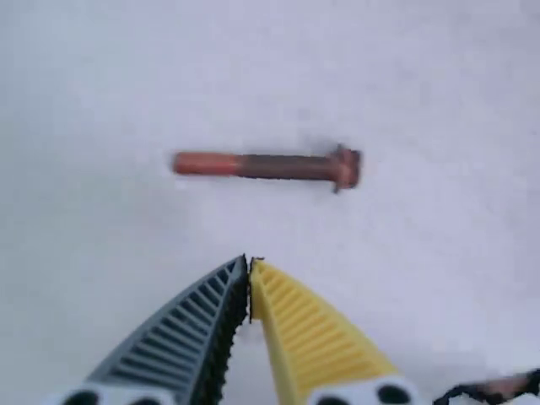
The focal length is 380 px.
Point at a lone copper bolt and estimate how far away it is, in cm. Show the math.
Location: (266, 164)
Endpoints: (186, 175), (360, 167)
Size in pixels = sqrt((360 - 186)^2 + (175 - 167)^2) = 174 px
Real size: about 7.7 cm
Distance from the camera = focal length * real size / size in pixels = 380 * 7.7 / 174 = 16.8 cm
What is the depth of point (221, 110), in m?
0.157
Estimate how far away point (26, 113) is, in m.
0.156
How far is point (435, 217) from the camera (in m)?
0.181
